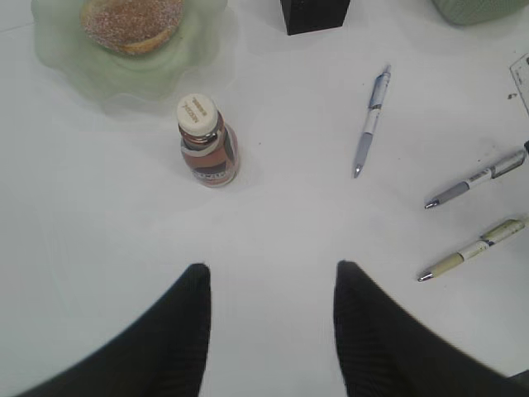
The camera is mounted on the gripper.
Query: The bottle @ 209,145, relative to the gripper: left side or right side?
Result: left
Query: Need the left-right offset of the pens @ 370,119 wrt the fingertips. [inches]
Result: 4.8 right
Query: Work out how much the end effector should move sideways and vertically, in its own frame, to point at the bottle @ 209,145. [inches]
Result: 2.0 left, then 0.9 down
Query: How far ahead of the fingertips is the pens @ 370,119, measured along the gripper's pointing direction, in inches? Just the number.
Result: 15.0
